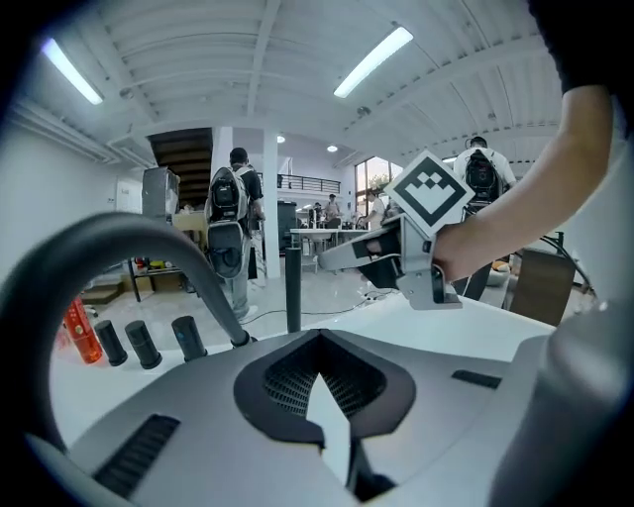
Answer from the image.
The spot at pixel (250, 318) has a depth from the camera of 4 feet.
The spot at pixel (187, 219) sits 6 feet from the camera.
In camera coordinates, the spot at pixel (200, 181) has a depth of 9 feet.
